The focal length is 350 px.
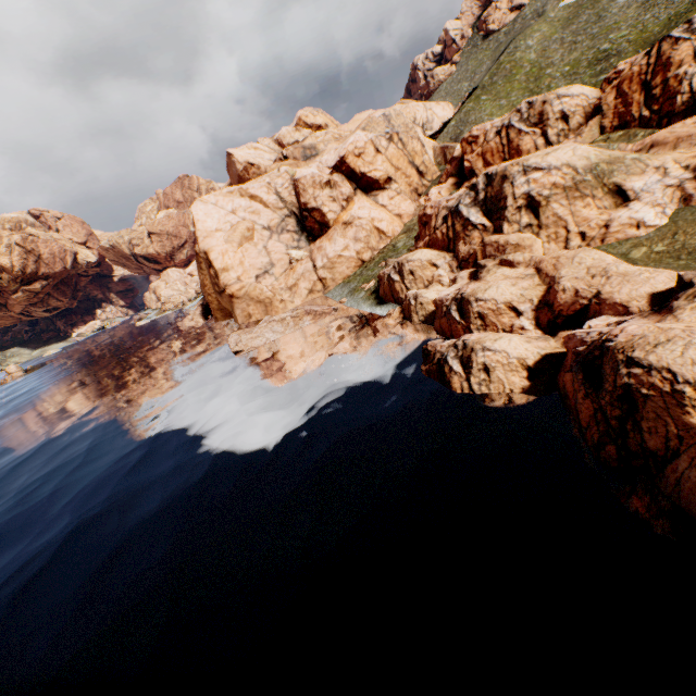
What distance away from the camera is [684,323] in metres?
11.4

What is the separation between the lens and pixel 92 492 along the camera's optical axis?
21609 mm

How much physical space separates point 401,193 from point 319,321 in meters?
31.8

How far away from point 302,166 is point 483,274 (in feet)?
167

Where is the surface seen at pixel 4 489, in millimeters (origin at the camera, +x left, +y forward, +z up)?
(25912, 26281, -10718)

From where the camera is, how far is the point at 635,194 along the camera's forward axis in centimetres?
2306

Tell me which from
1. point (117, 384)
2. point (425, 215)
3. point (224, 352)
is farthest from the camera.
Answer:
point (117, 384)

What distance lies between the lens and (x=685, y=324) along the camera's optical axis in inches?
442

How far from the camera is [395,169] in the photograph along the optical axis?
59094mm

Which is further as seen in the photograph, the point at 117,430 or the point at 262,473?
the point at 117,430

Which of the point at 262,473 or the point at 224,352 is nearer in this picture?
the point at 262,473

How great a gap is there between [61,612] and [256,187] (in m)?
58.9

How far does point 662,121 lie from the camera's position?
32.2 metres

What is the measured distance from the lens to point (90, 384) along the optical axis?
49.2 meters

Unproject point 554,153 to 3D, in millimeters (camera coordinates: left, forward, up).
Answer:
(-15147, 25578, 14268)

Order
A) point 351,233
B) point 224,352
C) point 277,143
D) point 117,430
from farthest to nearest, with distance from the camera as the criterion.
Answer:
point 277,143, point 351,233, point 224,352, point 117,430

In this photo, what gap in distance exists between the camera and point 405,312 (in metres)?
30.8

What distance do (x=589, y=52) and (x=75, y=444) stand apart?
95.7m

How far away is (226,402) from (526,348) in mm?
21389

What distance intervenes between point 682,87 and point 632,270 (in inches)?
1160

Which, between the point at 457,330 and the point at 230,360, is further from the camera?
the point at 230,360

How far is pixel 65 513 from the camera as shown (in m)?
20.4

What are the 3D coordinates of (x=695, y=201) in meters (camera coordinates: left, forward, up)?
(-20.73, 20.77, 8.73)
